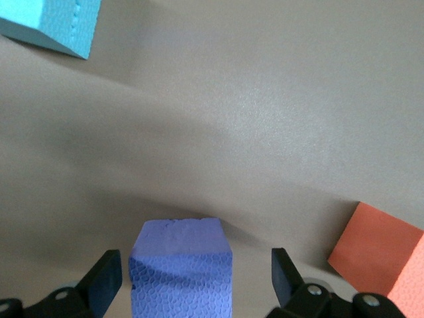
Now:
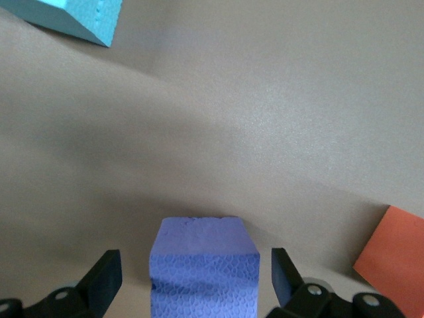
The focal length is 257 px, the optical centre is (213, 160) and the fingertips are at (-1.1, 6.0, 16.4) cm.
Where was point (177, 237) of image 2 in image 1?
[156, 239]
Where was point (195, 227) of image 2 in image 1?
[174, 229]
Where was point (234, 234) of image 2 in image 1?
[211, 234]
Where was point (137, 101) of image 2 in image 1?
[116, 110]
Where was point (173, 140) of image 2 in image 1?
[152, 147]
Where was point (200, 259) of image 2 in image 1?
[176, 259]
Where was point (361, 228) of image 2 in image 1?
[333, 224]
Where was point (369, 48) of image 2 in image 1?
[335, 54]
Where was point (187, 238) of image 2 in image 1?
[166, 240]
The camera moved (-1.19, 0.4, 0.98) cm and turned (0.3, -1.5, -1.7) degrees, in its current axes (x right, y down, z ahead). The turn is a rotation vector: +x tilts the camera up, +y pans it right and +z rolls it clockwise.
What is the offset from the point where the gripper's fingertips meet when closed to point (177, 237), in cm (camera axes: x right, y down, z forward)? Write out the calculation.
Same point in image 1: (156, 239)
Lens distortion: small
Without the rotation = (156, 239) rotated by (-0.3, 1.5, 1.7) degrees = (161, 238)
Parallax in x = 161 - 177 = -16 px
Pixels from centre = 161 - 213 = -52 px
Depth = (focal length × move right - pixels from centre × move ahead) / parallax = (257 × (-1.19) - (-52) × 0.98) / (-16) = (-305.83 - (-50.96)) / (-16) = -254.87 / (-16) = 15.9 cm
Right of the camera = (x - centre x) × depth / focal length = (177 - 213) × 15.9 / 257 = -2.2 cm
Down from the camera = (y - centre y) × depth / focal length = (237 - 160) × 15.9 / 257 = 4.8 cm
From the fingertips = (right, down, depth) - fingertips = (-2.2, 4.8, 15.9) - (-1.1, 6.0, 16.4) = (-1.1, -1.2, -0.5) cm
Between the fingers? maybe
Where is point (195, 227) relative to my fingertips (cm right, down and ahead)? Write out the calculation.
Same point in image 1: (174, 229)
Lens distortion: small
Without the rotation = (174, 229) rotated by (-0.3, 1.5, 1.7) degrees = (179, 229)
Parallax in x = 179 - 195 = -16 px
Pixels from centre = 179 - 213 = -34 px
Depth = (focal length × move right - pixels from centre × move ahead) / parallax = (257 × (-1.19) - (-34) × 0.98) / (-16) = (-305.83 - (-33.32)) / (-16) = -272.51 / (-16) = 17.0 cm
Right of the camera = (x - centre x) × depth / focal length = (195 - 213) × 17.0 / 257 = -1.2 cm
Down from the camera = (y - centre y) × depth / focal length = (227 - 160) × 17.0 / 257 = 4.4 cm
From the fingertips = (right, down, depth) - fingertips = (-1.2, 4.4, 17.0) - (-1.1, 6.0, 16.4) = (-0.1, -1.6, 0.6) cm
Between the fingers? maybe
